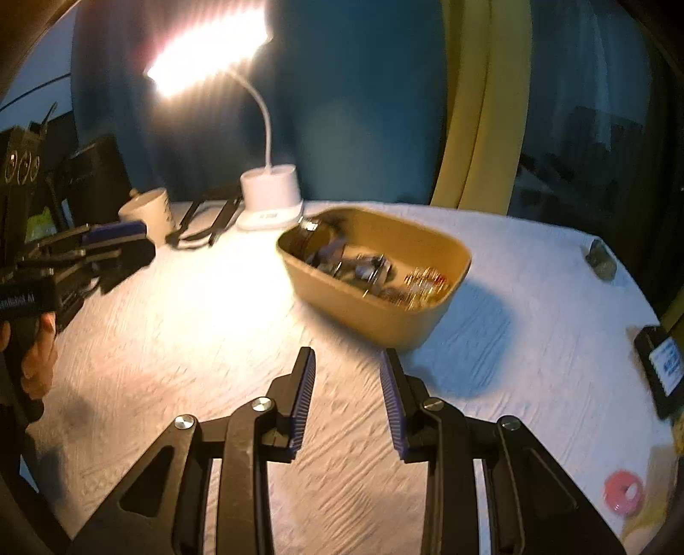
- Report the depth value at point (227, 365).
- 0.199 meters
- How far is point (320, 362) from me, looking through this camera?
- 0.201 meters
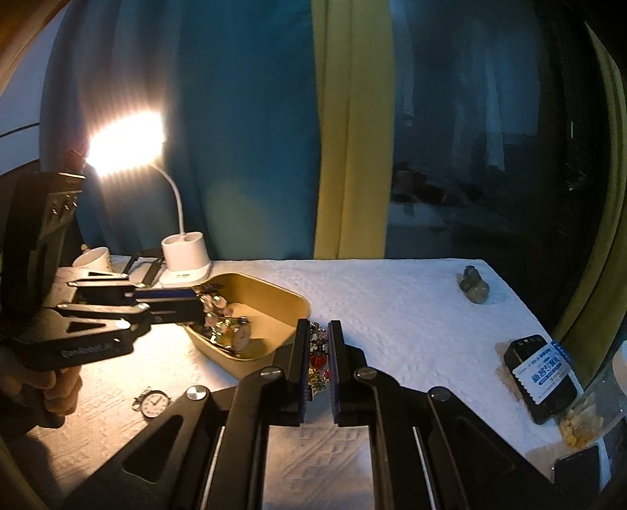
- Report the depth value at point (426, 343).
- 0.270 meters
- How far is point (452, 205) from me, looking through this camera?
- 0.624 meters
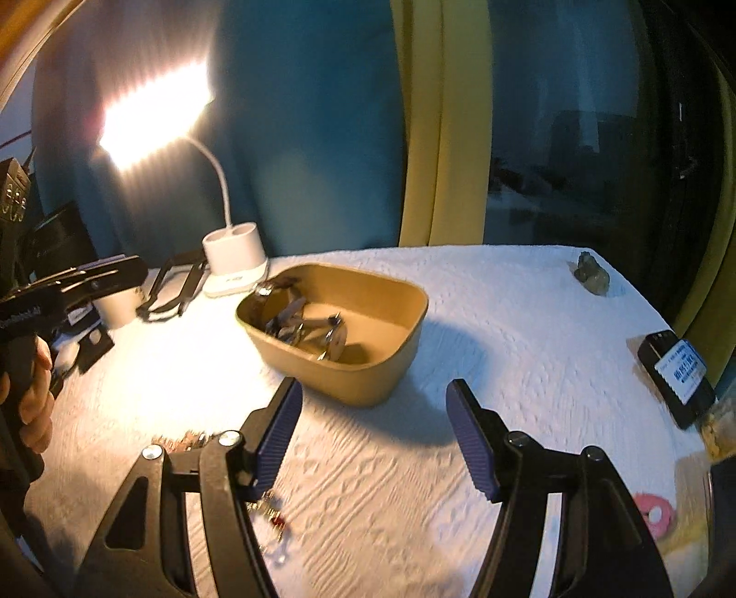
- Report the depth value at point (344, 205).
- 0.414 meters
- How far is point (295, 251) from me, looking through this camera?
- 0.461 meters
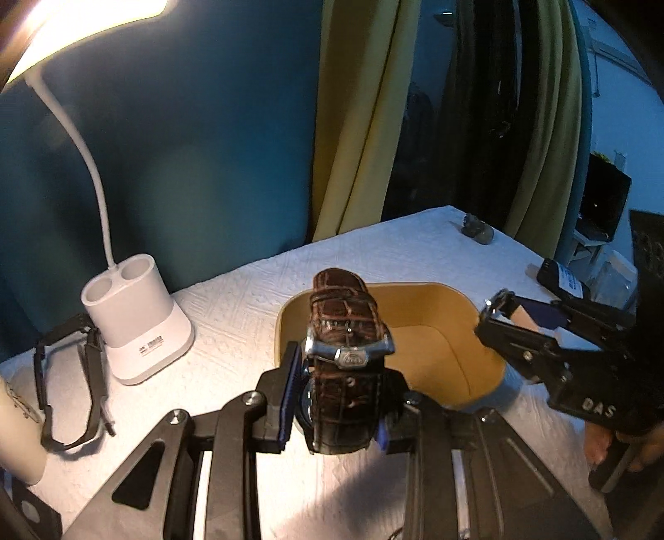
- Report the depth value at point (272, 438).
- 0.063 meters
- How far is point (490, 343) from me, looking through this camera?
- 0.136 meters
